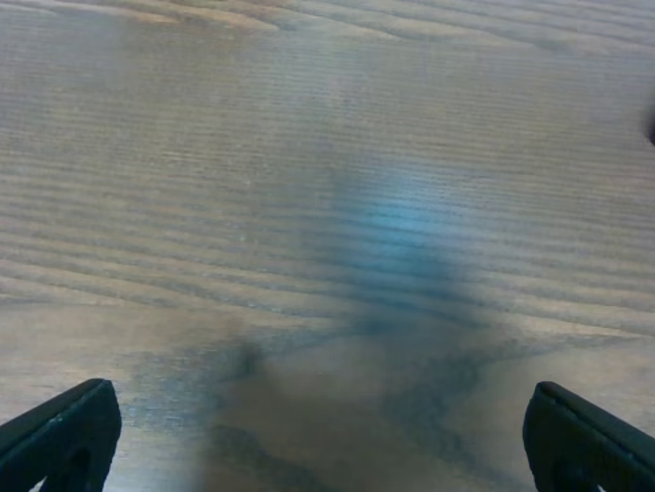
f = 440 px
[request] Can you tell how far the spot at pixel [583, 118] is from the camera?
[reply] ~251 mm.
[request] Which lies at a shorter distance from the camera: the spot at pixel [637, 137] or the spot at pixel [131, 299]?
[reply] The spot at pixel [131, 299].
[request] Find the distance between the spot at pixel [148, 238] and the camera.
[reply] ~198 mm.
[request] i need the depth for the spot at pixel [148, 140]
[reply] ~223 mm.
[request] Checking: how far is the spot at pixel [103, 60] from my camera right now?
[reply] ~246 mm.
[request] Find the depth of the spot at pixel [576, 260].
[reply] ~208 mm.
[request] Distance of the spot at pixel [576, 260] relative to the spot at pixel [103, 60]?
[reply] ~270 mm.
[request] What's the straight distance from the spot at pixel [637, 137] over to the spot at pixel [583, 118]?
[reply] ~31 mm.
